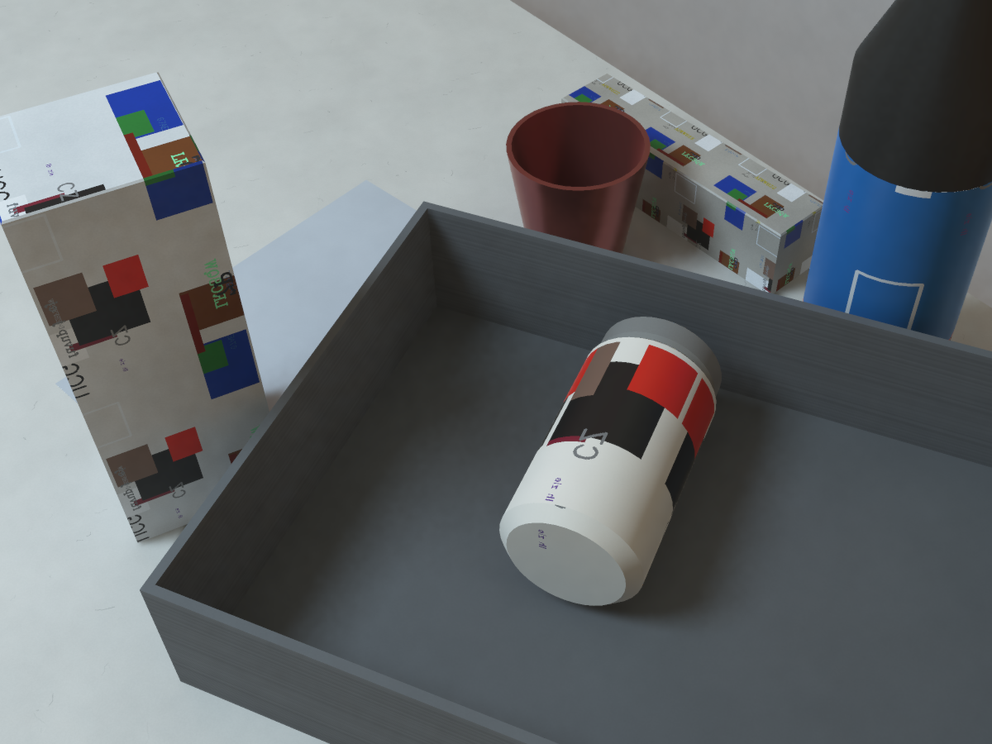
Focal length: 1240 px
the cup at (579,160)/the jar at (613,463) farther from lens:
cup
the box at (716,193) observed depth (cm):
70
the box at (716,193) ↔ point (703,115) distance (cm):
53
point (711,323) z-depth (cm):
63
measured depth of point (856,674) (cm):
54
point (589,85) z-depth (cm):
77
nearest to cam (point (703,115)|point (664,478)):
point (664,478)
